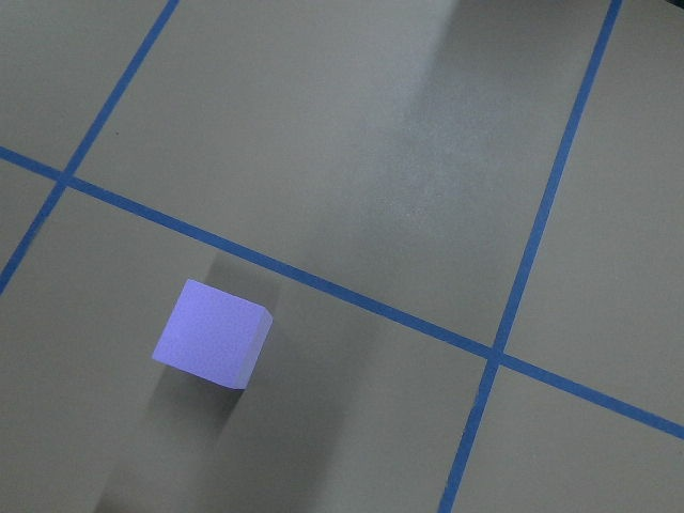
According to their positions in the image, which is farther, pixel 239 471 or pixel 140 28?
pixel 140 28

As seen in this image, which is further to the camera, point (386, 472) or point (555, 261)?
point (555, 261)

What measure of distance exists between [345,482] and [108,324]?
0.229 meters

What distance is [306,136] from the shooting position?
0.451 meters

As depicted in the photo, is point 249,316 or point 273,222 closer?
point 249,316

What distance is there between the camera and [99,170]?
1.432 ft

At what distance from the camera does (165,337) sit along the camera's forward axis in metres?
0.345

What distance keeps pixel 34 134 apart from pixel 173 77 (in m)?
0.134

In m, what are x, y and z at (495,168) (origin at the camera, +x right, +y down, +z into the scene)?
(0.140, -0.079, 0.450)

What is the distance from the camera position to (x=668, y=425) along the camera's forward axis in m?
0.399

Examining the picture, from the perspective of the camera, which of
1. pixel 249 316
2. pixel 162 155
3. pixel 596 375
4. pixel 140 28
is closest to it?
pixel 249 316

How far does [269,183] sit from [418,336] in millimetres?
186

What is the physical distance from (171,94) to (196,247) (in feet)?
0.493

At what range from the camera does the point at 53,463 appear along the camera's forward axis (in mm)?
377

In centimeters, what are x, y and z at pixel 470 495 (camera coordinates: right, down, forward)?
(10.0, 18.7, 38.2)

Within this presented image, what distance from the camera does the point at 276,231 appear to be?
429mm

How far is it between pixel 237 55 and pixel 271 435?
346mm

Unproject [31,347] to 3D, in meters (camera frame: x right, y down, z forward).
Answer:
(-0.251, 0.075, 0.397)

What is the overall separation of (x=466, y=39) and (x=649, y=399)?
364mm

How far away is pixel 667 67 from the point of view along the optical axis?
1.582ft

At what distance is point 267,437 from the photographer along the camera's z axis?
0.387 meters

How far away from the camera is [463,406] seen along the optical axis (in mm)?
397

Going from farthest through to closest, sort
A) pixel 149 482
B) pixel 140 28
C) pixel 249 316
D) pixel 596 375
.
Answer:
pixel 140 28 > pixel 596 375 > pixel 149 482 > pixel 249 316
